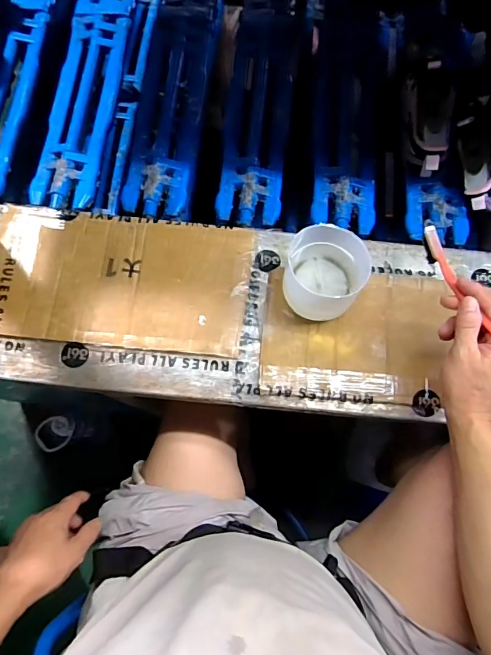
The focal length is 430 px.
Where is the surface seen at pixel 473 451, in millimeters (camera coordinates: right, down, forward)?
(227, 124, 411)

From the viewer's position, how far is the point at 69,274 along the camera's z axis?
1.840ft

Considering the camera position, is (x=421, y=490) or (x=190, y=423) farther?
(x=190, y=423)

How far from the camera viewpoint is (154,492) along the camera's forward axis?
568mm

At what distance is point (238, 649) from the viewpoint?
0.925 feet

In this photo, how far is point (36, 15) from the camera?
74.4cm

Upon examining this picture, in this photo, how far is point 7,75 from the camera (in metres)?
0.726

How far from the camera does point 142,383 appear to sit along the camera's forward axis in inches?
20.77

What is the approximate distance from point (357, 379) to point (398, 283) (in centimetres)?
14.0

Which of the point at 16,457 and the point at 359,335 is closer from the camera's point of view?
the point at 359,335

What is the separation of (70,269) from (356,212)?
1.332ft

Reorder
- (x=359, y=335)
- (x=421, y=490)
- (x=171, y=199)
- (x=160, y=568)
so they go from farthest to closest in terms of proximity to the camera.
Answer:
(x=171, y=199), (x=359, y=335), (x=421, y=490), (x=160, y=568)

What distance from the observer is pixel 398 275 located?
55.3cm

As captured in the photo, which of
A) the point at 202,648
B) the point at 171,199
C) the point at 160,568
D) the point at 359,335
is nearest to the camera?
the point at 202,648

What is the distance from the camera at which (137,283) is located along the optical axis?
55.8 centimetres

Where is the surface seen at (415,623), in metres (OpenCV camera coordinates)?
(0.179, 0.310, 0.430)

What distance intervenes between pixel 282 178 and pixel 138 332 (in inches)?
12.65

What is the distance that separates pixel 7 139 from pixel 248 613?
73.5 cm

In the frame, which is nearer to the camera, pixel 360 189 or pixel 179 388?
pixel 179 388

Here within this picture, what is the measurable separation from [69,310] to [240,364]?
226 millimetres

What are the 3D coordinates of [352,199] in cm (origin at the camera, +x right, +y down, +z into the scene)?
(15.9, -18.8, 62.6)

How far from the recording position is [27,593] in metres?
0.434

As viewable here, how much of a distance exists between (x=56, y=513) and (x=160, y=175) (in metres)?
0.474
